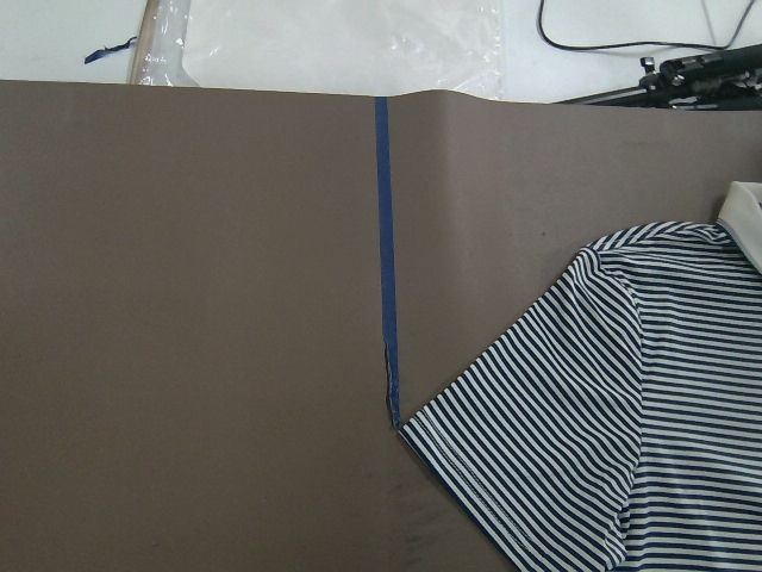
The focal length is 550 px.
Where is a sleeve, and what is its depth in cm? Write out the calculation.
Pixel: (530, 440)
Edge pixels: (480, 525), (640, 368)
Apparent size = √((640 − 480)² + (525 − 368)²) = 224 px
Physical size ≈ 16.0 cm
Distance = focal length × physical size ÷ apparent size = 550 × 16.0 ÷ 224 = 39.3 cm
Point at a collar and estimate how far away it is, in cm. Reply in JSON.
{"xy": [739, 217], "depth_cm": 43.1}
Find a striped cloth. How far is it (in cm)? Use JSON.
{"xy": [597, 440], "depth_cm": 38.0}
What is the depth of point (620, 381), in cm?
39.6
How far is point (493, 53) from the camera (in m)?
0.600
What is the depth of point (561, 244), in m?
0.423
